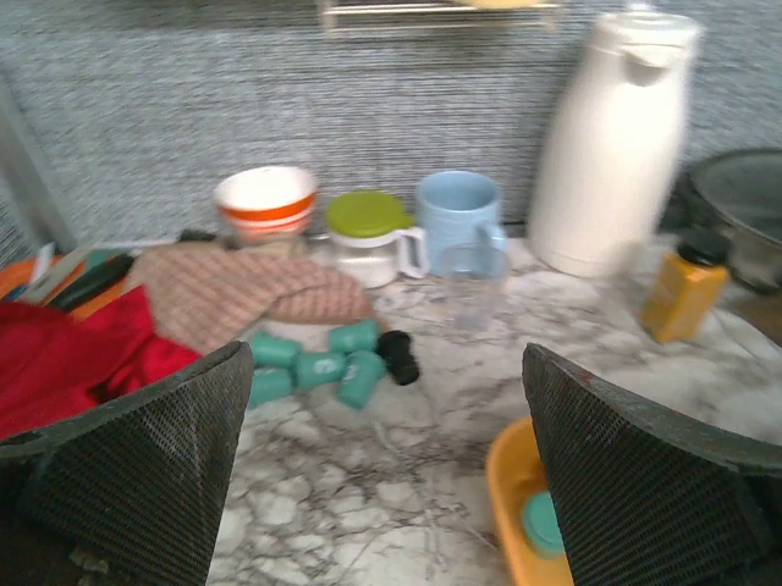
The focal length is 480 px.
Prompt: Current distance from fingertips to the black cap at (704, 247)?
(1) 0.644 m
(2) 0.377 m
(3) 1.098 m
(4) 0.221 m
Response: 2

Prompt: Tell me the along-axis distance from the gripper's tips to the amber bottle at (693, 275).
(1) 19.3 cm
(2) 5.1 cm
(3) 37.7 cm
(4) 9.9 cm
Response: 1

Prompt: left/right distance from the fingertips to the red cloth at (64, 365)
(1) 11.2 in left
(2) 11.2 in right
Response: 1

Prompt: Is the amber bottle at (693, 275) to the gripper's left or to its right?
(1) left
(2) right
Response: 2

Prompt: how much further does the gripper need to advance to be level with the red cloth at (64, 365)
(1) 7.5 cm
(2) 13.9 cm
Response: 2

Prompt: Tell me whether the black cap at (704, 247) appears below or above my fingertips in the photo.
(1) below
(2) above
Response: 2

